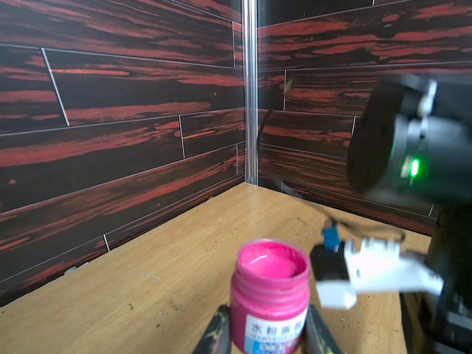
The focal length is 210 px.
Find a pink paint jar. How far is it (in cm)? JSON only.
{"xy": [266, 294], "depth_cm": 7.1}
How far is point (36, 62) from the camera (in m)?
0.32
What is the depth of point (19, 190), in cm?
34.6
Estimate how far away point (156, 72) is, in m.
0.47
